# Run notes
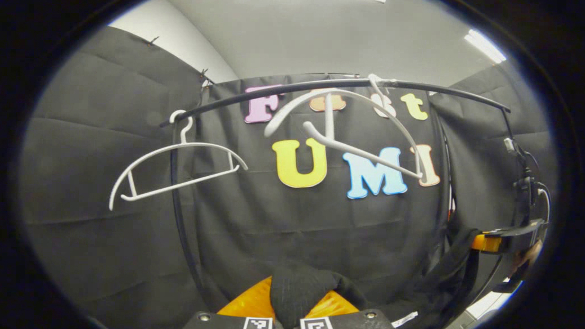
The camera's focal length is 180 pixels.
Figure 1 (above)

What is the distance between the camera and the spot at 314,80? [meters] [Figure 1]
1.228 m

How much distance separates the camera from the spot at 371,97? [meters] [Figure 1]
1.155 m

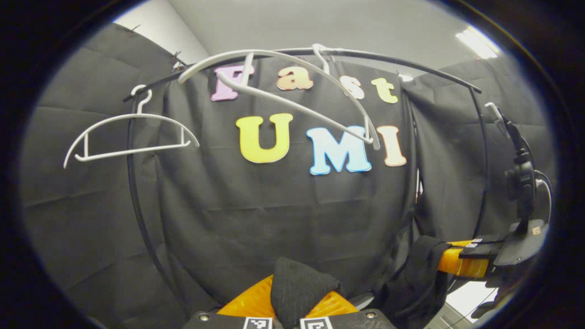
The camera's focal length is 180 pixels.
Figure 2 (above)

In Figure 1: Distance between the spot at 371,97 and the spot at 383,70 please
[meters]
1.958 m

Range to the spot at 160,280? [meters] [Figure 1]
0.479 m

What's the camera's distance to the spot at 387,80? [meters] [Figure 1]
0.285 m

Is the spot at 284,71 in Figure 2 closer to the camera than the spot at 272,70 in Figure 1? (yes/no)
yes

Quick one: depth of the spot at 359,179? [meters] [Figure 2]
0.947 m

